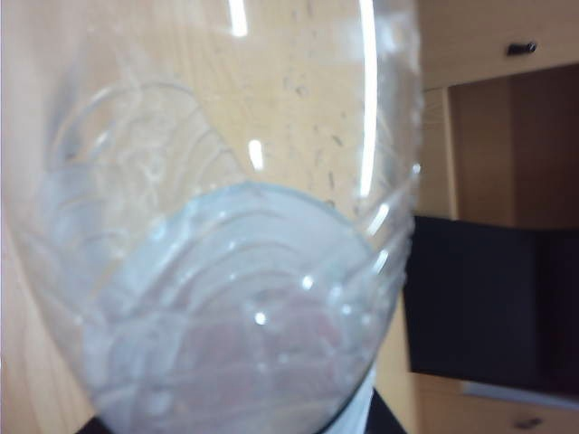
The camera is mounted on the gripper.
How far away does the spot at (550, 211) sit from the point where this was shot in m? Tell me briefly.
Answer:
Maybe 1.45 meters.
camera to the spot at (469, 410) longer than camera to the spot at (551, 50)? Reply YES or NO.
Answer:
YES
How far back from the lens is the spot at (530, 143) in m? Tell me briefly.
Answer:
That's 1.43 meters.
